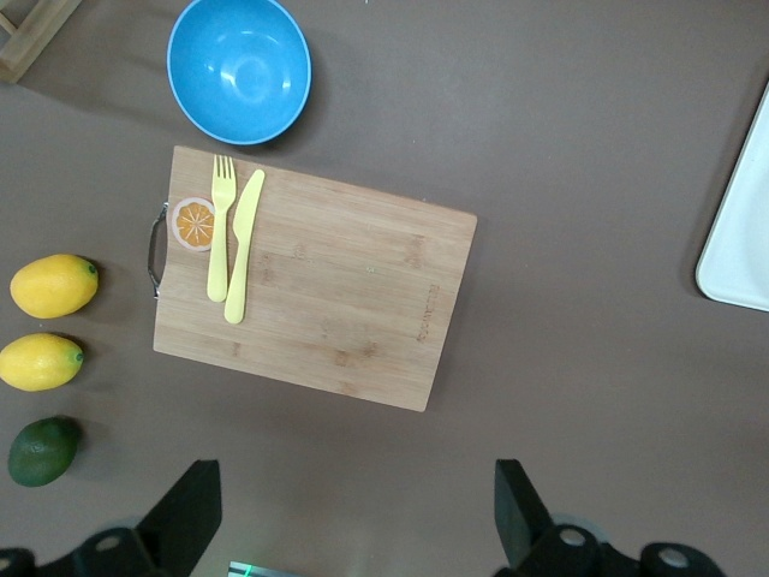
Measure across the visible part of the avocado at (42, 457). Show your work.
True size ≈ 7.6 cm
Endpoints: (37, 486), (50, 417)
Size in the image = √((50 - 37)² + (486 - 417)²) = 70 px
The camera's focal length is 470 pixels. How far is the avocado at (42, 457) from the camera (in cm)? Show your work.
Distance = focal length · true size / size in the image = 470 · 7.6 / 70 = 51.0 cm
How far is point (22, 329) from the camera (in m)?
0.549
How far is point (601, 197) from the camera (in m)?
0.500
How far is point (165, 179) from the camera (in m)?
0.505
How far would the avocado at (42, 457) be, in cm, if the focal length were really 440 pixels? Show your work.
Distance = focal length · true size / size in the image = 440 · 7.6 / 70 = 47.8 cm
